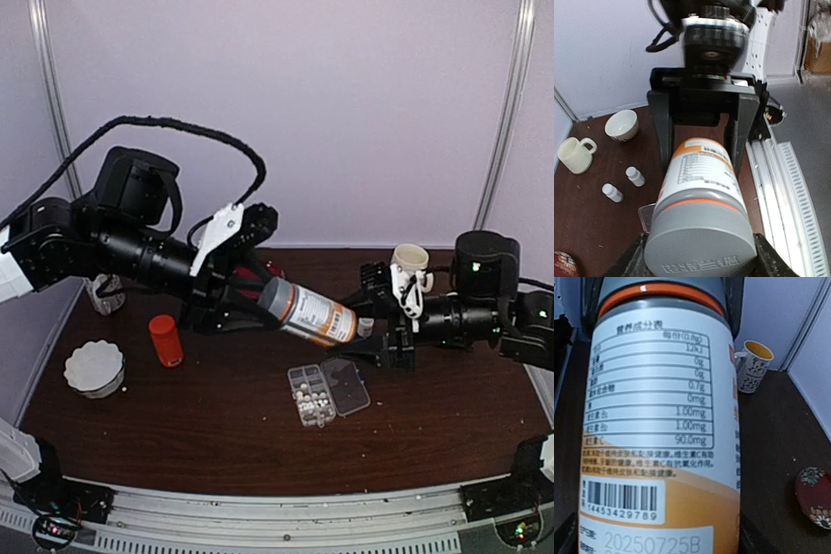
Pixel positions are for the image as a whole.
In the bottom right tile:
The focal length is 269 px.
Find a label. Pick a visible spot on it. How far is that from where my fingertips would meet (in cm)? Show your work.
Where the fingertips would meet: at (656, 524), depth ~ 9.2 cm
Label: at (661, 430), depth ~ 6.6 cm
Forward = object depth - fingertip depth = 6.6 - 9.2 = -2.6 cm
Right of the fingertips ~ 0.0 cm
Down from the fingertips ~ -4.2 cm
Distance = sqrt(forward**2 + right**2 + down**2) = sqrt((-2.6)**2 + 0.0**2 + (-4.2)**2) = 4.9 cm
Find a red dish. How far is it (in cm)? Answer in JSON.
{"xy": [821, 498], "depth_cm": 45.7}
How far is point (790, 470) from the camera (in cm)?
51.6
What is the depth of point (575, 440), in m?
0.46
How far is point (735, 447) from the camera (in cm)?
7.5
